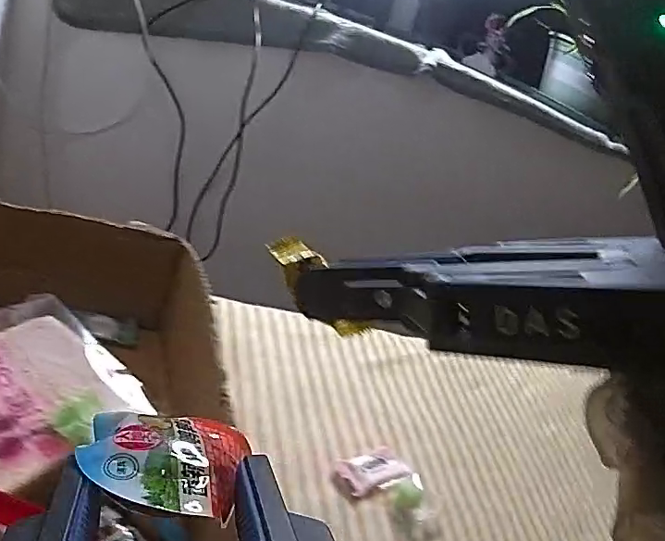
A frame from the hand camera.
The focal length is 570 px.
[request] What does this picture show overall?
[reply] A gripper holds a colourful wrapped packet beside an open cardboard box, while another black gripper holds a gold-wrapped item above a striped surface.
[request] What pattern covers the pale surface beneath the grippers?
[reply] Thin stripes
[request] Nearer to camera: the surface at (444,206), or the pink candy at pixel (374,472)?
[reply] The pink candy at pixel (374,472), it seems.
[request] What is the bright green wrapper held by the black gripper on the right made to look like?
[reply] The wrapper held by the black gripper on the right is gold, not bright green.
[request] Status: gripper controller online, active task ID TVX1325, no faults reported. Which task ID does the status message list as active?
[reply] TVX1325
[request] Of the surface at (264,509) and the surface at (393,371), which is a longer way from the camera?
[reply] My answer is the surface at (393,371).
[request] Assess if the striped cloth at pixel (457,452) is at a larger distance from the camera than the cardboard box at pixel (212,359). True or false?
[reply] true
